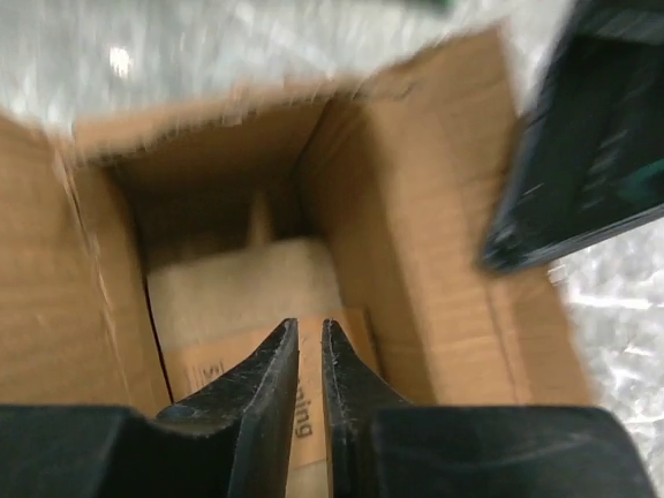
Straight-line range from the fingertips to the box at (x=383, y=166): 0.081m.
